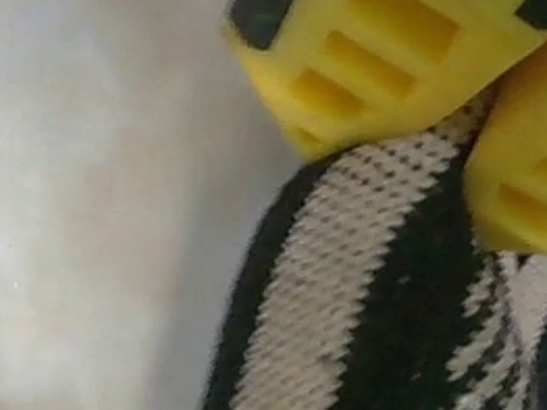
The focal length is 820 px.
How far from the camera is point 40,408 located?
4.51 inches

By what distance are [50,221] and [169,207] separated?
0.056 ft

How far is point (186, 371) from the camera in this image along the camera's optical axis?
124 millimetres

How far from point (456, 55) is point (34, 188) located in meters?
0.07

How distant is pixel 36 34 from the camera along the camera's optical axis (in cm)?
11.9

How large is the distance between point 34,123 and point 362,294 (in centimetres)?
5.4

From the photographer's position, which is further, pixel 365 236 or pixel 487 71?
pixel 365 236

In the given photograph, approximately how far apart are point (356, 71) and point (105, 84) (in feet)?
0.17

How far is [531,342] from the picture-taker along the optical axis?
0.14 metres

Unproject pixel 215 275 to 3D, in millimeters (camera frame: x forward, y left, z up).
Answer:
(128, 8, -11)

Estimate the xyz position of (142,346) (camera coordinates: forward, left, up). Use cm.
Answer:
(12.2, 1.8, -2.0)

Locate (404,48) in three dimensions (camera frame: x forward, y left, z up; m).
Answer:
(0.074, -0.012, 0.014)

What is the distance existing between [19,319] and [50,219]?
0.01m

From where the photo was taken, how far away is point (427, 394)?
0.295 feet

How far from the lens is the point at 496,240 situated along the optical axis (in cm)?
10.2

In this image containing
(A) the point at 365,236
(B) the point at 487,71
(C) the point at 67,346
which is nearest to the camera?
(B) the point at 487,71

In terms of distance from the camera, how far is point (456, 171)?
9.1 cm

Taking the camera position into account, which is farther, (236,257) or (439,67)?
(236,257)

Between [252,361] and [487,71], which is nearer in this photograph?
[487,71]

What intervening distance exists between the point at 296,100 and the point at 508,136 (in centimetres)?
2.6

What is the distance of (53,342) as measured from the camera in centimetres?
11.6

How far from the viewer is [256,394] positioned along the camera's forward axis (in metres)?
0.10

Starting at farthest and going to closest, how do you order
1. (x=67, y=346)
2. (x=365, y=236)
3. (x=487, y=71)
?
(x=67, y=346), (x=365, y=236), (x=487, y=71)
